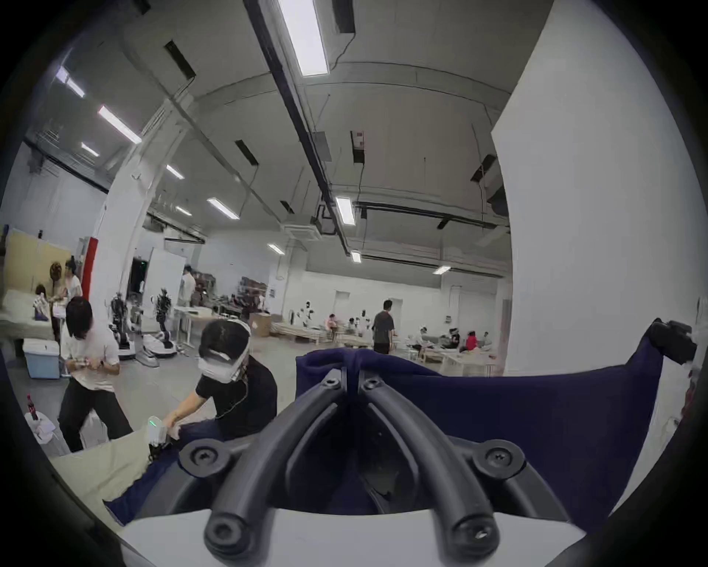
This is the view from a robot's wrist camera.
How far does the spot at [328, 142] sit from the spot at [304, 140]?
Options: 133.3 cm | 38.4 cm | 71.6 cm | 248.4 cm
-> 248.4 cm
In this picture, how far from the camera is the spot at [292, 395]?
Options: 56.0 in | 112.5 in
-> 112.5 in
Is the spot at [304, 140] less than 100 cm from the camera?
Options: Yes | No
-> No
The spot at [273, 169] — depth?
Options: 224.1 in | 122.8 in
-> 224.1 in
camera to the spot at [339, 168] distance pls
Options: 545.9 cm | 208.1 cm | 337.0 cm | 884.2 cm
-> 545.9 cm
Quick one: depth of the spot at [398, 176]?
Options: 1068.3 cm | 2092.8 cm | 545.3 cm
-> 545.3 cm
